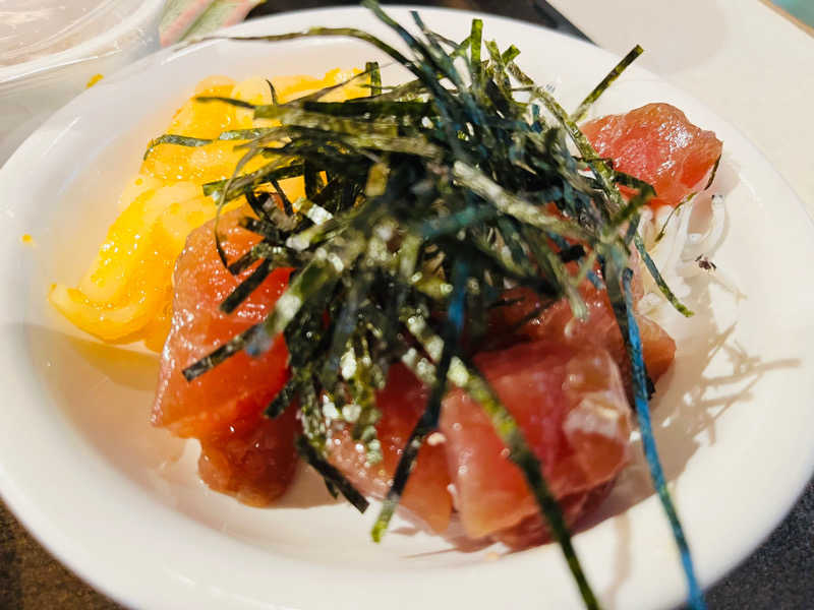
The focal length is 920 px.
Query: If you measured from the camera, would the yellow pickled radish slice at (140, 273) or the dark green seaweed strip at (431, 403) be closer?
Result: the dark green seaweed strip
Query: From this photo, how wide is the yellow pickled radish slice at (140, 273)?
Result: around 1.6 centimetres
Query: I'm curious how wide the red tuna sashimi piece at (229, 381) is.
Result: around 2.0 centimetres
